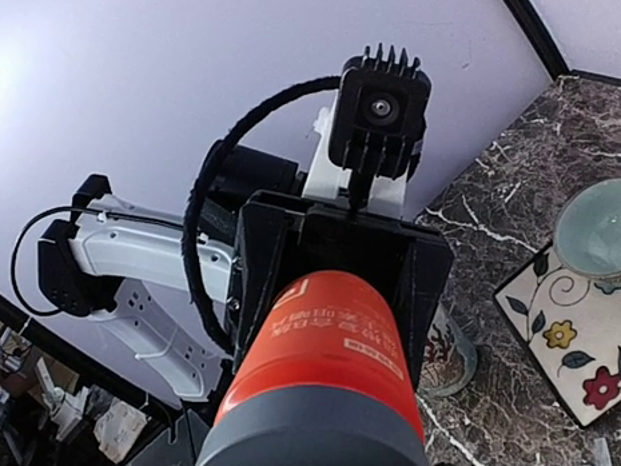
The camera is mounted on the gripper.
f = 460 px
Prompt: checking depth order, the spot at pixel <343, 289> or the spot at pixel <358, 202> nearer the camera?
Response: The spot at pixel <343, 289>, it seems.

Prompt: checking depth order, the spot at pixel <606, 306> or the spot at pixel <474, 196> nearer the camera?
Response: The spot at pixel <606, 306>, it seems.

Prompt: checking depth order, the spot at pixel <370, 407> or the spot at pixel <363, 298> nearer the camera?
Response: The spot at pixel <370, 407>, it seems.

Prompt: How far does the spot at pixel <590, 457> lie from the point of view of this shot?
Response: The depth is 0.310m.

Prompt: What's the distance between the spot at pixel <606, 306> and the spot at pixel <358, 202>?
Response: Just about 0.327m.

